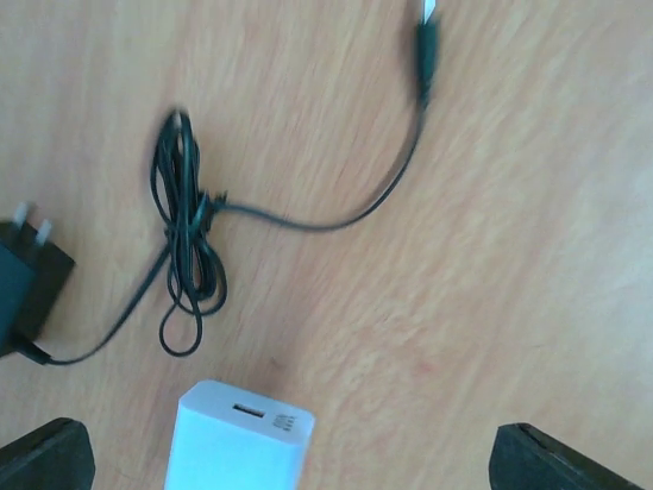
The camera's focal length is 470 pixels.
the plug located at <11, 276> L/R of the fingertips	Left
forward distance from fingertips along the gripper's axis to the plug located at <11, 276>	9.3 cm
